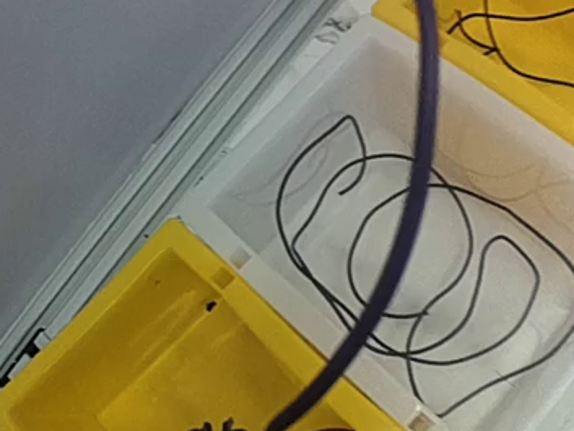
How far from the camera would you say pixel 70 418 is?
0.786 ft

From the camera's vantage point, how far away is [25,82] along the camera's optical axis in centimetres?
25.3

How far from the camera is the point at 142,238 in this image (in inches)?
12.82

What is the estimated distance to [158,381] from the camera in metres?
0.270

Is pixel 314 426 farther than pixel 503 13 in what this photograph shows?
No

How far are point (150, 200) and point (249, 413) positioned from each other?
0.487ft

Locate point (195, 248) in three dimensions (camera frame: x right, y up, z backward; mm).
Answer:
(-35, -13, -208)

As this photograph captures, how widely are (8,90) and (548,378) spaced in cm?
28.5

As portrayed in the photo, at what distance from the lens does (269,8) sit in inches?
15.23

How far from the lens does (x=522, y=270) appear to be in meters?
0.254

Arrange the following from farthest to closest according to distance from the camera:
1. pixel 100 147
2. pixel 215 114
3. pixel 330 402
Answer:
pixel 215 114
pixel 100 147
pixel 330 402

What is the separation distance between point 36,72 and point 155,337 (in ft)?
0.485

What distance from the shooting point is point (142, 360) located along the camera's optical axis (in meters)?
0.260

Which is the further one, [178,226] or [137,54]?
[137,54]

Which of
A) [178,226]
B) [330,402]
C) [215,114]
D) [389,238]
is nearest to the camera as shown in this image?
[330,402]

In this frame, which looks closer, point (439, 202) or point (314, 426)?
point (314, 426)

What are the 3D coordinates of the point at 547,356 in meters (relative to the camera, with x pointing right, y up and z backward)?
(0.120, -0.066, -0.229)

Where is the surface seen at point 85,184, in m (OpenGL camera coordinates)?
(-0.129, 0.019, -0.335)

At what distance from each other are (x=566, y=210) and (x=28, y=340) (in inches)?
12.14

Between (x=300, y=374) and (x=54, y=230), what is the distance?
217mm

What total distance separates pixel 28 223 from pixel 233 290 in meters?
0.177

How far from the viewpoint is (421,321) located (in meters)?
0.257

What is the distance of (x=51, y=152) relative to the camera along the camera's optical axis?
0.967 feet
